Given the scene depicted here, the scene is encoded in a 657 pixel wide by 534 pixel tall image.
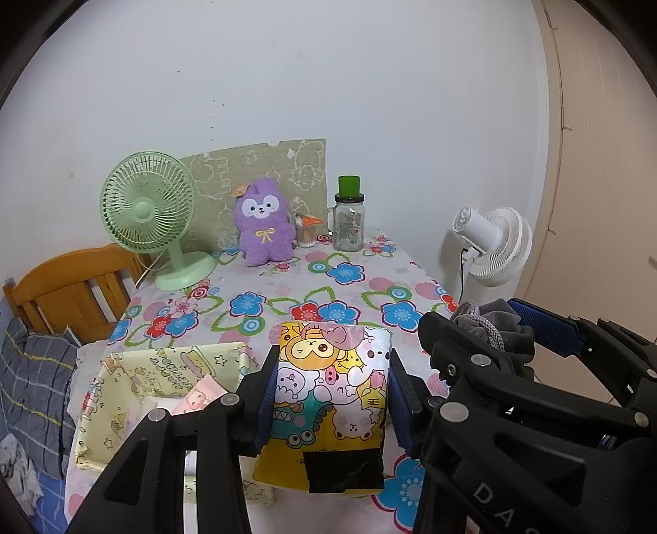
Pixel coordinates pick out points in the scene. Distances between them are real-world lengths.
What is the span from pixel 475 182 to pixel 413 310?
0.688m

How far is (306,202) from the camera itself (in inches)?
27.55

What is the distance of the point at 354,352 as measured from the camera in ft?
0.346

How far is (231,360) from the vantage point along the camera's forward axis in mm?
255

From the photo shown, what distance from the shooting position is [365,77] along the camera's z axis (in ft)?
1.721

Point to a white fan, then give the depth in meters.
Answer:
(493, 247), 0.702 meters

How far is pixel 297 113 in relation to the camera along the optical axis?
0.552 m

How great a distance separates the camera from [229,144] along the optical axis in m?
0.552

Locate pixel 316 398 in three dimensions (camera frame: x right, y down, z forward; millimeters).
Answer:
(-5, 44, 93)

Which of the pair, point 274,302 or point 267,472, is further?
point 274,302

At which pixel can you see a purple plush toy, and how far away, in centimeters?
(264, 226), 57.6 centimeters

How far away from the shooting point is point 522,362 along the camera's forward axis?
9.3 centimetres

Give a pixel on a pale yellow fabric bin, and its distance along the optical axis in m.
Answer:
(136, 394), 0.243 m

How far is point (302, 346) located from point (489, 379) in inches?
2.94

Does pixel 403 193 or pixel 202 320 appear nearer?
pixel 202 320

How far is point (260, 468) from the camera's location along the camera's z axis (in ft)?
0.251

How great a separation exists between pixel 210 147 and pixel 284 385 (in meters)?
0.673

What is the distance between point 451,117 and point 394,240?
0.493 m

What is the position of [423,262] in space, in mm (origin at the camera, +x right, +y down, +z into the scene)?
(358, -94, 926)

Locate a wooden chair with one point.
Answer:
[70,295]

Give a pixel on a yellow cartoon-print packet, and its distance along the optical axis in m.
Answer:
[330, 394], 0.095 m

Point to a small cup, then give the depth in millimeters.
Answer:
[305, 232], 656 millimeters

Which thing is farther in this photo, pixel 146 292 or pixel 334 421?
pixel 146 292
